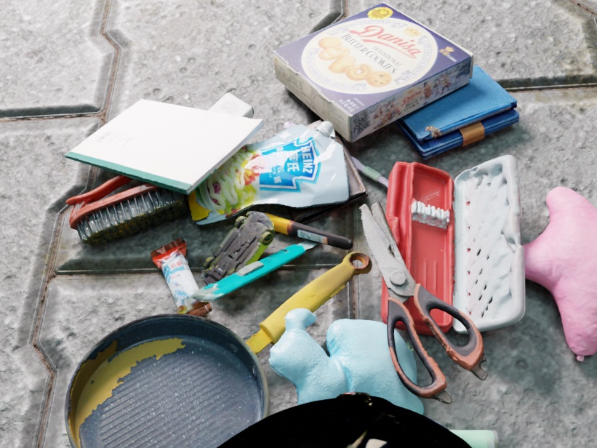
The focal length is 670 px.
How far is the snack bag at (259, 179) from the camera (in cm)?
79.4
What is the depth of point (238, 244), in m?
0.744
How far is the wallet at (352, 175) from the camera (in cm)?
80.8
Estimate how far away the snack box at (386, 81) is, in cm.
84.2
